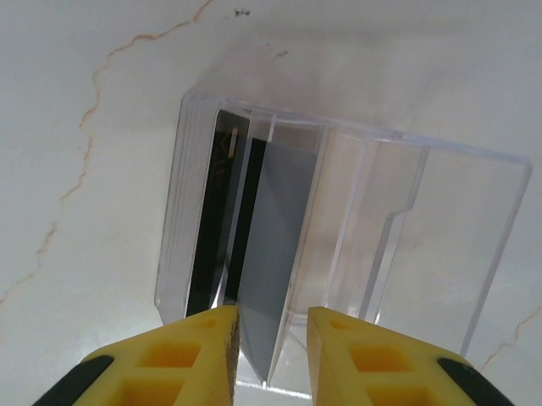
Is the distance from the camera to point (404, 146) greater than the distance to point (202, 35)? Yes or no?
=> yes
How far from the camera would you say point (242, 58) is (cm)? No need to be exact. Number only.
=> 15
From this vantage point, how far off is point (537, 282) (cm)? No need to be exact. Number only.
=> 19
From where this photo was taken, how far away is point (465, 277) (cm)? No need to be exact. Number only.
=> 19
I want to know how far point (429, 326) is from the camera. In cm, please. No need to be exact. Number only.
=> 19
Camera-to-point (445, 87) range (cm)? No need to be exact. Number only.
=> 16
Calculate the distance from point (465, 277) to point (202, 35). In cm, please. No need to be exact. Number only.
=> 19
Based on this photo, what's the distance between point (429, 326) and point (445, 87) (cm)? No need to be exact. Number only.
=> 13
